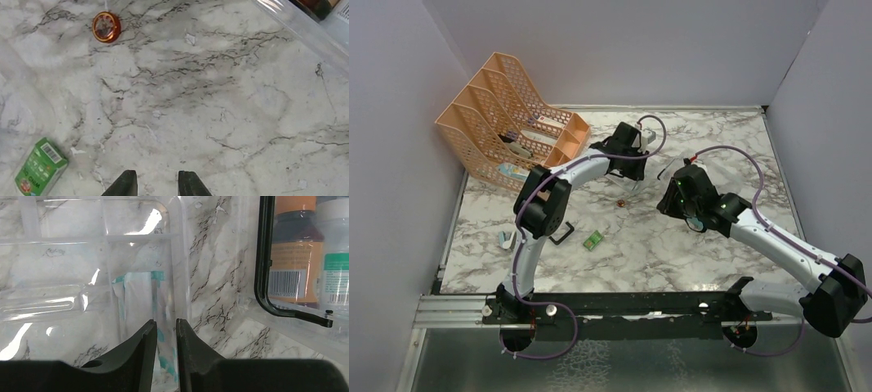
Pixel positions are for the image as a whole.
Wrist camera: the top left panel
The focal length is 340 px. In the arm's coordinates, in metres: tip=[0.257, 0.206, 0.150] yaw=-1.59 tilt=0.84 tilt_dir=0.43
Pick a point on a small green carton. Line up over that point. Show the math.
Small green carton: at (40, 170)
Spot straight below the gripper: (234, 135)
Error right in the image: about -0.186 m
Error up in the image: about -0.043 m
Image right, in the arm's axes = (cos(yaw), sin(yaw)) = (cos(-1.59), sin(-1.59)) = (-0.019, -1.000)
Image up, in the arm's axes = (-sin(yaw), cos(yaw)) = (1.000, -0.019)
Move = error right * image right + error up * image up = -0.186 * (-0.019, -1.000) + (-0.043) * (1.000, -0.019) = (-0.039, 0.187) m
Goal = tip + move = (0.257, 0.206) + (-0.039, 0.187) = (0.218, 0.393) m
Distance to move = sqrt((-0.039)^2 + 0.187^2) = 0.191 m
Lined up to begin with (within 0.02 m)? 0.191 >= 0.02, so no
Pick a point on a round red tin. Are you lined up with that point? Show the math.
Round red tin: at (106, 25)
Spot straight below the gripper: (234, 135)
Error right in the image: about -0.110 m
Error up in the image: about 0.089 m
Image right, in the arm's axes = (cos(yaw), sin(yaw)) = (cos(-1.59), sin(-1.59)) = (-0.019, -1.000)
Image up, in the arm's axes = (-sin(yaw), cos(yaw)) = (1.000, -0.019)
Move = error right * image right + error up * image up = -0.110 * (-0.019, -1.000) + 0.089 * (1.000, -0.019) = (0.091, 0.108) m
Goal = tip + move = (0.257, 0.206) + (0.091, 0.108) = (0.348, 0.314) m
Distance to move = sqrt(0.091^2 + 0.108^2) = 0.141 m
Lined up (within 0.02 m)? 0.141 >= 0.02, so no
